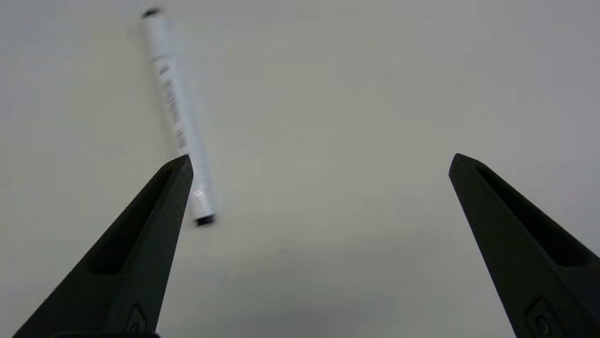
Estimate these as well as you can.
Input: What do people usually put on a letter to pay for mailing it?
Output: A postage stamp
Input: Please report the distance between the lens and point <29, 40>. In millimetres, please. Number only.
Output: 248
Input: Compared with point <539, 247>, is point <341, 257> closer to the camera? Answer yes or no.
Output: no
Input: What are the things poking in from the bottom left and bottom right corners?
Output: Dark gripper fingers
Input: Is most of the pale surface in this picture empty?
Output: Yes, mostly empty
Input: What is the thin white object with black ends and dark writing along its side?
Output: A marker pen
